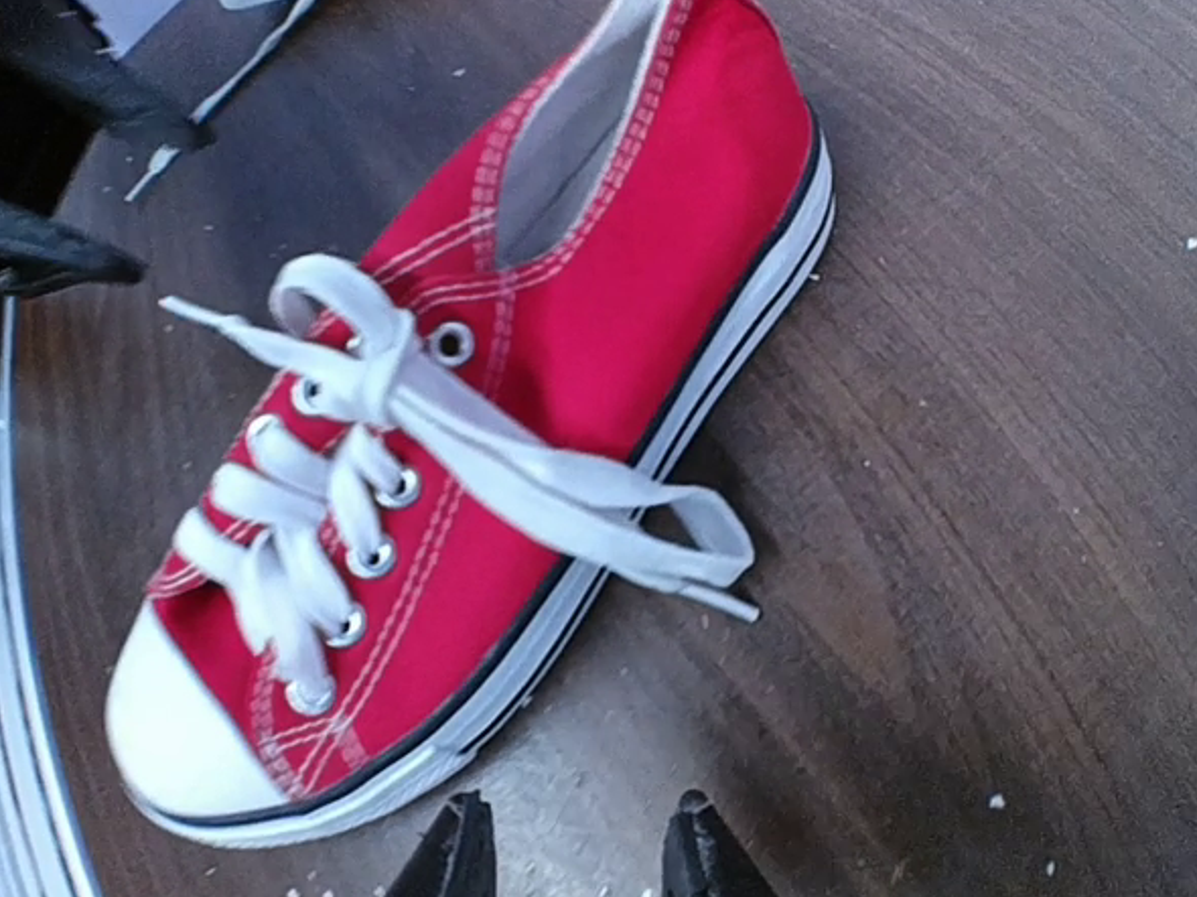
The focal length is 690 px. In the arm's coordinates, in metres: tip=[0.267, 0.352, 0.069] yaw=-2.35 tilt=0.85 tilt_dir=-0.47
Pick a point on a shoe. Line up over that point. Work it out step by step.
Shoe: pixel (414, 520)
Going straight down, the gripper lands at: (656, 787)
Offset right in the image: about -0.041 m
Offset up in the image: about 0.058 m
Image right, in the arm's axes = (cos(yaw), sin(yaw)) = (cos(-2.35), sin(-2.35)) = (-0.703, -0.711)
Image up, in the arm's axes = (-sin(yaw), cos(yaw)) = (0.711, -0.703)
Move = offset right * image right + offset up * image up = -0.041 * (-0.703, -0.711) + 0.058 * (0.711, -0.703) = (0.070, -0.012) m
New position = tip + move = (0.267, 0.352) + (0.070, -0.012) = (0.337, 0.340) m
Length of the move = sqrt(0.070^2 + (-0.012)^2) = 0.071 m
Lined up already (within 0.02 m)? 0.071 >= 0.02, so no
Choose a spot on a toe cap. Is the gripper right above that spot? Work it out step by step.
Toe cap: pixel (183, 757)
Going straight down, the gripper lands at: (656, 787)
Offset right in the image: about -0.099 m
Offset up in the image: about 0.002 m
Image right, in the arm's axes = (cos(yaw), sin(yaw)) = (cos(-2.35), sin(-2.35)) = (-0.703, -0.711)
Image up, in the arm's axes = (-sin(yaw), cos(yaw)) = (0.711, -0.703)
Move = offset right * image right + offset up * image up = -0.099 * (-0.703, -0.711) + 0.002 * (0.711, -0.703) = (0.071, 0.069) m
New position = tip + move = (0.267, 0.352) + (0.071, 0.069) = (0.338, 0.421) m
Length of the move = sqrt(0.071^2 + 0.069^2) = 0.099 m
Lined up (within 0.02 m)? 0.099 >= 0.02, so no
